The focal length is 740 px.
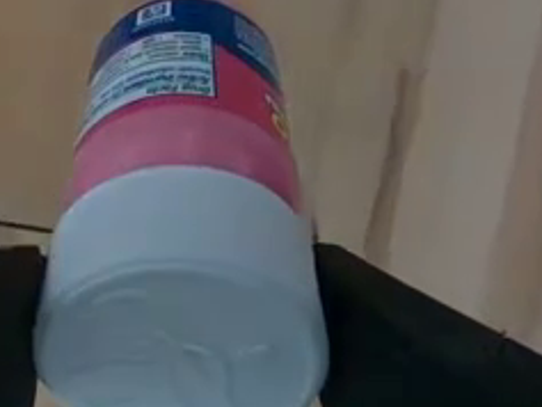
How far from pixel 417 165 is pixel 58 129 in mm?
198

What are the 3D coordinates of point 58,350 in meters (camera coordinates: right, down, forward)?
(-0.027, 0.019, 0.091)

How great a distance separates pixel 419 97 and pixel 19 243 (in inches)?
7.90

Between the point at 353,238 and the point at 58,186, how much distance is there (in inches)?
7.50

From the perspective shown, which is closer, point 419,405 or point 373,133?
point 419,405

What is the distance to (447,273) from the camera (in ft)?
1.225

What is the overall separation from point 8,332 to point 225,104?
4.9 cm

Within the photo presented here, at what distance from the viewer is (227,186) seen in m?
0.096

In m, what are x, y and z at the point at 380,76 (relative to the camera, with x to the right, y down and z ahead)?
(0.047, -0.057, 0.342)

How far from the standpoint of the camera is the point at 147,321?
9.0 centimetres

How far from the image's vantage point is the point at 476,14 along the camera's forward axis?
13.14 inches

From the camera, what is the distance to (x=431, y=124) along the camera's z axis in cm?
35.0

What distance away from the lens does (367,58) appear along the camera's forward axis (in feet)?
1.114

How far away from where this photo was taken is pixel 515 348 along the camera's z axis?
0.269 ft

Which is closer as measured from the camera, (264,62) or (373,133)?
(264,62)

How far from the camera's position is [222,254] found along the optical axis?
0.088m

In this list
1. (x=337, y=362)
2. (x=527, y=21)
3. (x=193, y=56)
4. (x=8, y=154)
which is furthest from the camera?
(x=527, y=21)
